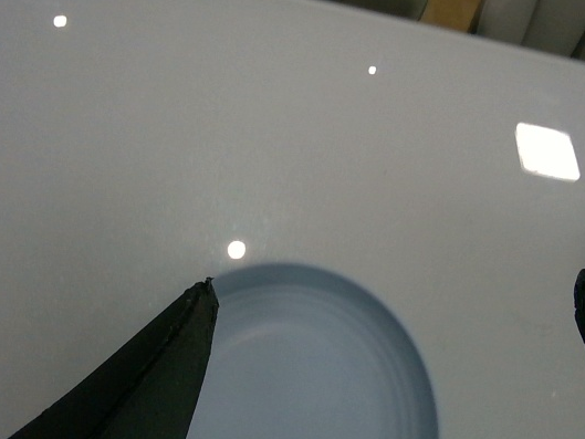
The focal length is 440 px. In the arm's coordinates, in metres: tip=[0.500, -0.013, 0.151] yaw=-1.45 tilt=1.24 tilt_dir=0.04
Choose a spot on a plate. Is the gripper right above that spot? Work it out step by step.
Plate: at (310, 365)
Going straight down, the gripper lands: below the picture
Error right in the picture ≈ 0.024 m
Error up in the picture ≈ 0.050 m
Picture right, in the arm's axes = (cos(yaw), sin(yaw)) = (cos(-1.45), sin(-1.45)) = (0.121, -0.993)
Picture up, in the arm's axes = (-sin(yaw), cos(yaw)) = (0.993, 0.121)
Move = error right × picture right + error up × picture up = 0.024 × (0.121, -0.993) + 0.050 × (0.993, 0.121) = (0.053, -0.018) m
Goal = tip + move = (0.500, -0.013) + (0.053, -0.018) = (0.553, -0.031) m
Distance to move = √(0.053² + (-0.018)²) = 0.056 m
Lined up (within 0.02 m)? 0.056 ≥ 0.02, so no
